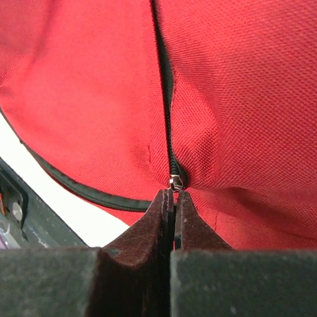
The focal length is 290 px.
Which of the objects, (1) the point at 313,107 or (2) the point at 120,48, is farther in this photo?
(2) the point at 120,48

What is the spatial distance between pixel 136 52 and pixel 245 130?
0.093 m

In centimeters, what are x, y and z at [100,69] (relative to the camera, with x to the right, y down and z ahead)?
(-4.0, -6.3, 20.8)

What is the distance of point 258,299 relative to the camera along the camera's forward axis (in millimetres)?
29

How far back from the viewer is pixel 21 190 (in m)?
0.467

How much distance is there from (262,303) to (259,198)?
12.4 cm

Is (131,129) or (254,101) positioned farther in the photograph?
(131,129)

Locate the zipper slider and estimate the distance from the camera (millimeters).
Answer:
(176, 182), 157 millimeters

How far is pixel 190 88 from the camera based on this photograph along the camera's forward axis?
0.489ft

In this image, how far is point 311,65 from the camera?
4.05 inches

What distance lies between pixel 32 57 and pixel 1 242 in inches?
17.15

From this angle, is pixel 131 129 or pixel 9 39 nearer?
pixel 131 129

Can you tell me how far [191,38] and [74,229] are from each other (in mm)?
318

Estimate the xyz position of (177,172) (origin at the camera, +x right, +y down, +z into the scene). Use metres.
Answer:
(0.011, 0.008, 0.155)

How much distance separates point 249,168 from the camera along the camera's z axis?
12.9 cm

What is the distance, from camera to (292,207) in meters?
0.136

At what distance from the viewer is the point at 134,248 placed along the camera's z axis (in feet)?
0.251

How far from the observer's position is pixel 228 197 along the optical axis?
6.11 inches
